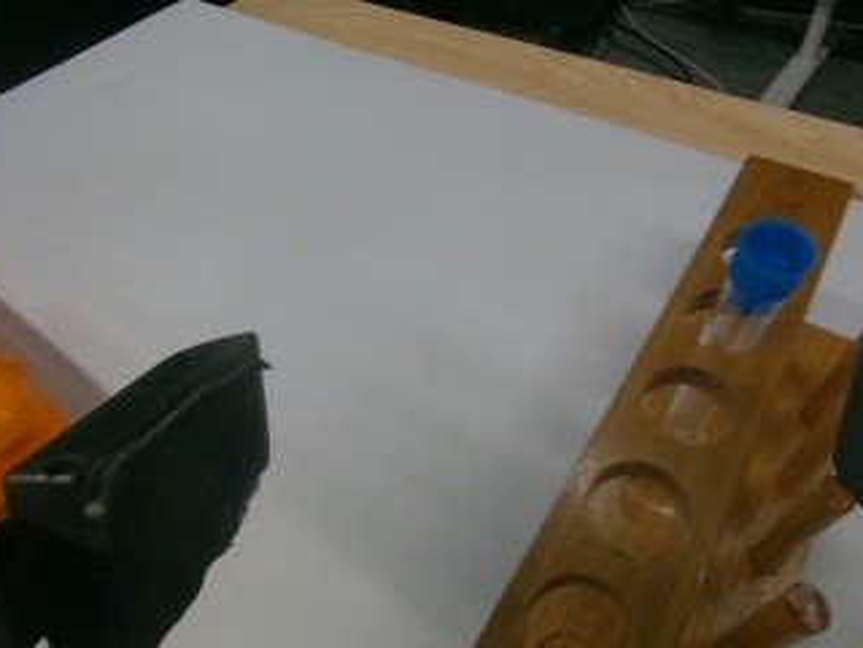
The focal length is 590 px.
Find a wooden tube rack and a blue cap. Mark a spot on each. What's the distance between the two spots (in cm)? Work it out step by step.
Wooden tube rack: pixel (640, 576), depth ≈ 12.1 cm
Blue cap: pixel (775, 257), depth ≈ 12.7 cm
Difference across the image ≈ 7.4 cm
Depth difference = 12.7 − 12.1 = 0.6 cm
Total distance = √(difference across the image² + depth difference²) = √(7.4² + 0.6²) = 7.4 cm
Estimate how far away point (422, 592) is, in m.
0.203
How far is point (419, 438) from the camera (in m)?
0.240
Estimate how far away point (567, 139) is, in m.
0.356
